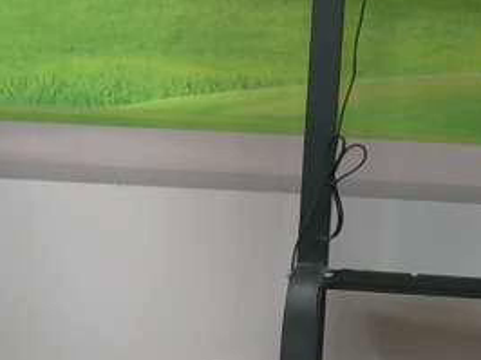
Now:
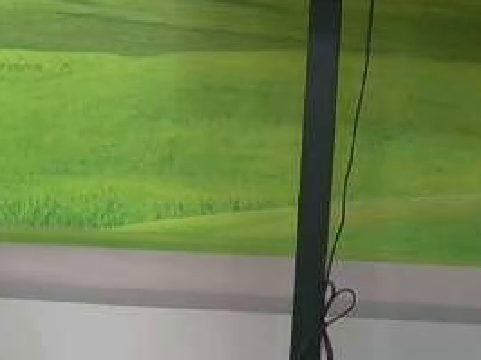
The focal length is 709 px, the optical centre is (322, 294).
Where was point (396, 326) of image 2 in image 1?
[406, 206]
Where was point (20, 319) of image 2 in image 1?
[25, 199]
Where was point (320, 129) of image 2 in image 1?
out of view
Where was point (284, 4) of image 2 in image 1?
out of view
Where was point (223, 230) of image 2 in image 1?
[230, 108]
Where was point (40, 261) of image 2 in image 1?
[46, 140]
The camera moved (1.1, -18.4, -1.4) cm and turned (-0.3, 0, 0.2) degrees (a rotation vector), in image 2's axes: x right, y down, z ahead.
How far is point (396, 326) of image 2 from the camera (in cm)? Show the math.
In image 1: (406, 206)
Lens distortion: small
Without the rotation = (406, 206) rotated by (0.3, 0, -0.2) degrees = (406, 202)
Shift in y = 202 − 326 = -124 px
Pixels from centre = 202 − 294 = -92 px
Depth = (focal length × move down − pixels from centre × move ahead) ÷ shift = (709 × (-18.4) − (-92) × (-1.4)) ÷ (-124) = (-13045.6 − 128.8) ÷ (-124) = -13174.4 ÷ (-124) = 106.2 cm
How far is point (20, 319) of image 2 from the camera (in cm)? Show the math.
In image 1: (25, 199)
Lens distortion: small
Without the rotation = (25, 199) rotated by (0.3, 0, -0.2) degrees = (24, 196)
Shift in y = 196 − 319 = -123 px
Pixels from centre = 196 − 294 = -98 px
Depth = (focal length × move down − pixels from centre × move ahead) ÷ shift = (709 × (-18.4) − (-98) × (-1.4)) ÷ (-123) = (-13045.6 − 137.2) ÷ (-123) = -13182.8 ÷ (-123) = 107.2 cm
